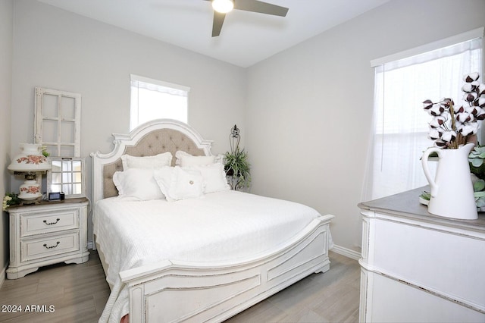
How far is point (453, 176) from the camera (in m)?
0.865
